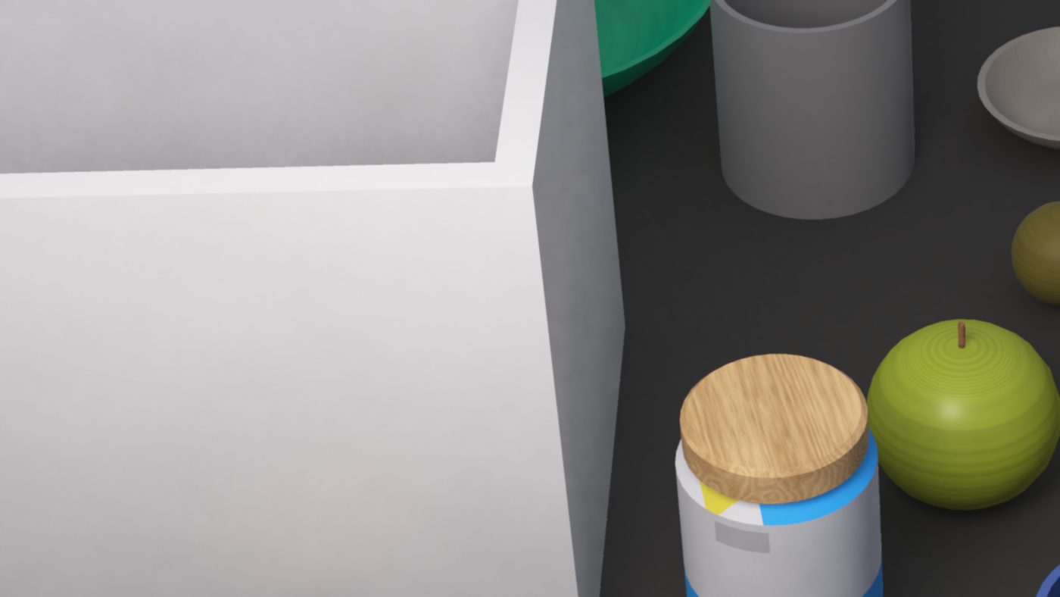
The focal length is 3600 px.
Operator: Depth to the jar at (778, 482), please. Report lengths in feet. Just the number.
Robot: 3.7
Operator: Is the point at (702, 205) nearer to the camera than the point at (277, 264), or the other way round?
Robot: point at (277, 264)
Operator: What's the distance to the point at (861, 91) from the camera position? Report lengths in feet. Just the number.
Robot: 4.6
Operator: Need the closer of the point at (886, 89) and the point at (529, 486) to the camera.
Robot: point at (529, 486)
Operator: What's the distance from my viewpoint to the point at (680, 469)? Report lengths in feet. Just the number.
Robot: 3.8
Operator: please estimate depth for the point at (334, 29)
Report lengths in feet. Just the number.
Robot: 4.2
